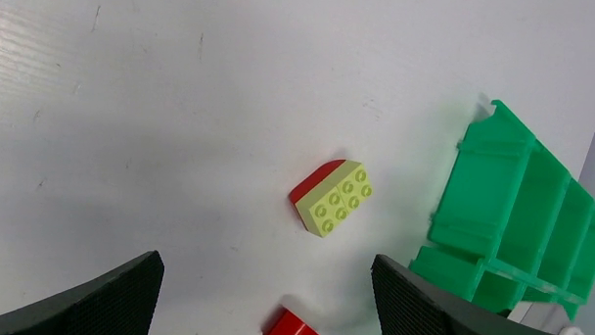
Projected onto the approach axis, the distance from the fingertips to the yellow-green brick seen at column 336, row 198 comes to 12cm.
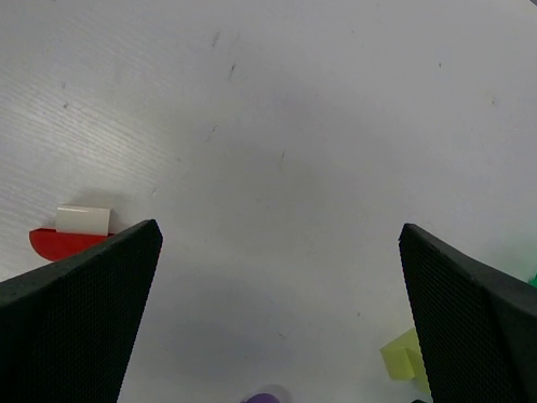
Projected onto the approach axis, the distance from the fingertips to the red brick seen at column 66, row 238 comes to 6cm.
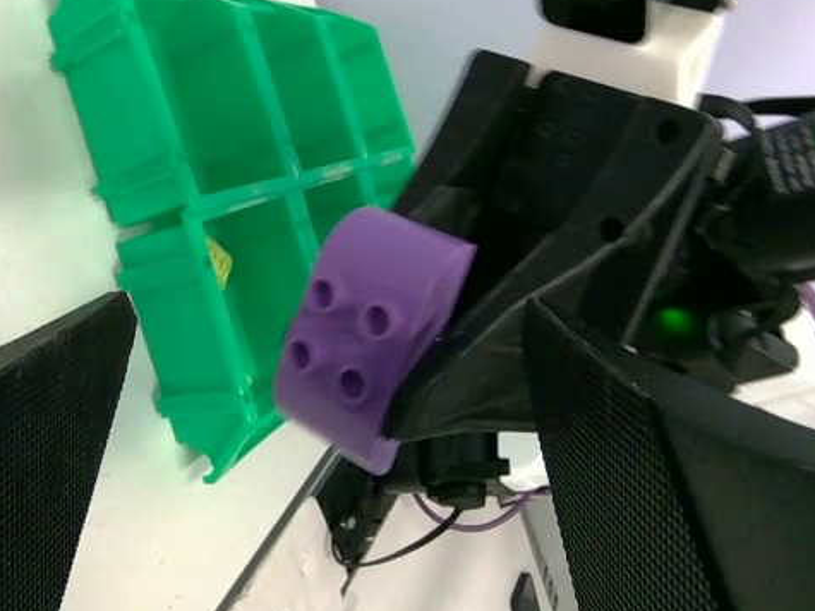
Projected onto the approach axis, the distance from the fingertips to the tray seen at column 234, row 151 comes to 29cm.
